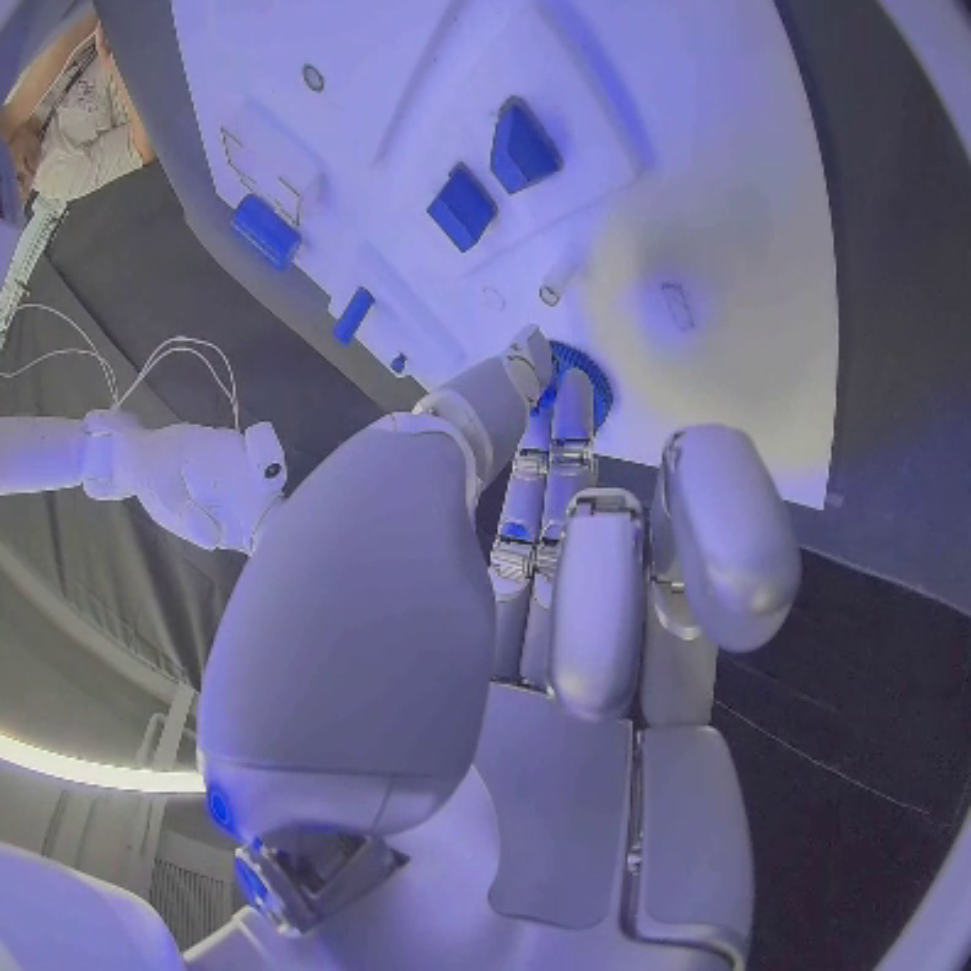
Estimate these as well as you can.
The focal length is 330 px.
Input: Please check if the blue block located at 462,209's width goes beyond 8.9 mm. (Y/N)
Output: Y.
